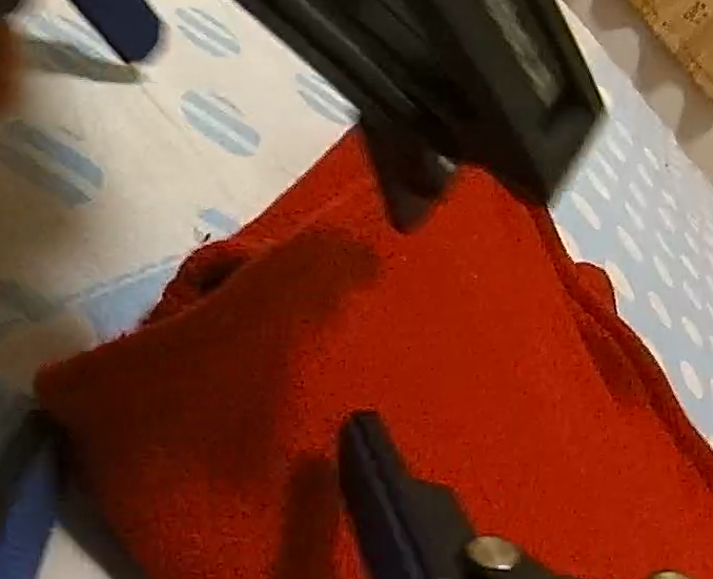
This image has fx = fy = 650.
1. How far from the camera would you say point column 219, row 546 is (mm)?
111 mm
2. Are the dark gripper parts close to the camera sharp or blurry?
Somewhat blurry
3. Which one is more in the foreground, point column 48, row 508 or the cloth at column 403, row 377?
Point column 48, row 508
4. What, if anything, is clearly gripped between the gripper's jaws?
Nothing clearly gripped
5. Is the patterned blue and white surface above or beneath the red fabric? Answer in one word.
Beneath
